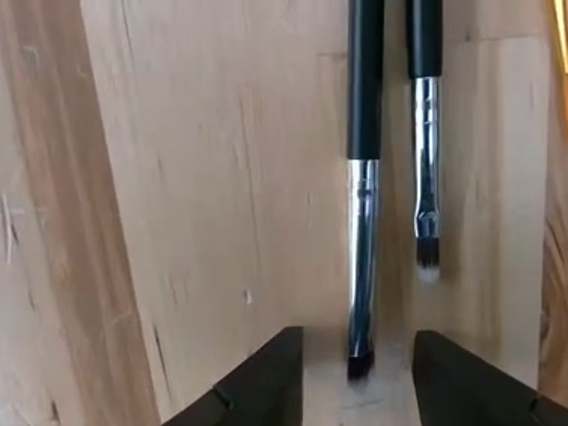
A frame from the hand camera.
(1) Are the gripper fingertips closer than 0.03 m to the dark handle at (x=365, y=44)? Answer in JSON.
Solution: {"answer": false}
